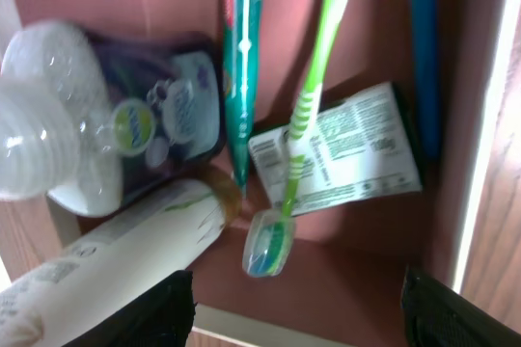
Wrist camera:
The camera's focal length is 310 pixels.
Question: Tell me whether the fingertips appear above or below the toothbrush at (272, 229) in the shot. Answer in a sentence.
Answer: In the shot, the fingertips are below the toothbrush at (272, 229).

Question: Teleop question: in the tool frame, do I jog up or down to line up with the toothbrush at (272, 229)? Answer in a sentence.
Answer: Move the gripper down.

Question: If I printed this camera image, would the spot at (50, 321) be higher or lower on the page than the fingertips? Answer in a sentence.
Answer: In the camera image, the spot at (50, 321) appears lower than the fingertips.

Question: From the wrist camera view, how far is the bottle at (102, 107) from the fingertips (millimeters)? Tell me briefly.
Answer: About 93 mm.

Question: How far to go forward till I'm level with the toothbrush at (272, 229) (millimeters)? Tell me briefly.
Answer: Approx. 69 mm.

